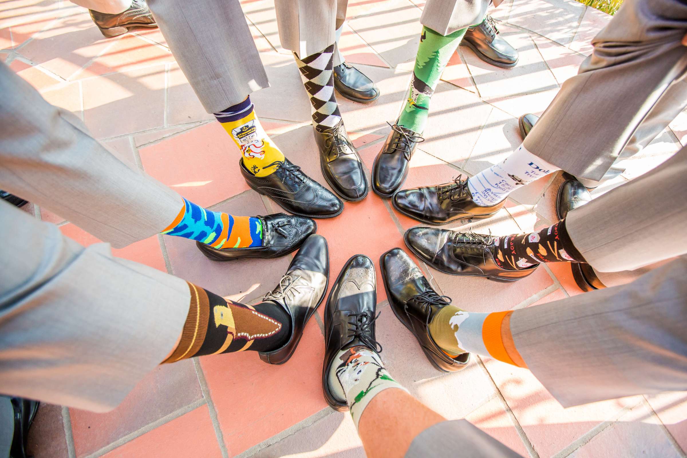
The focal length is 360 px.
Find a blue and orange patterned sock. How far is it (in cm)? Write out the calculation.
Pixel: (215, 227)
Edges: (172, 221), (262, 235)
Size in the image = √((262 - 172)² + (235 - 221)²) = 91 px
Real size ≈ 17.5 cm
Depth = focal length × real size / size in the image = 360 × 17.5 / 91 = 69.2 cm
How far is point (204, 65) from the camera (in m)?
0.599
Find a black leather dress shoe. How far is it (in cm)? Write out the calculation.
Pixel: (349, 317)
Edges: (330, 406), (362, 255)
Size in the image = √((362 - 330)² + (406 - 255)²) = 154 px
Real size ≈ 31.4 cm
Depth = focal length × real size / size in the image = 360 × 31.4 / 154 = 73.4 cm
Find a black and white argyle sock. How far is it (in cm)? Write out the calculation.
Pixel: (321, 87)
Edges: (315, 53), (327, 128)
Size in the image = √((327 - 315)² + (128 - 53)²) = 76 px
Real size ≈ 16.9 cm
Depth = focal length × real size / size in the image = 360 × 16.9 / 76 = 80.1 cm
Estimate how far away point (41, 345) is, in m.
0.362
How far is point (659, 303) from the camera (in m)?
0.407
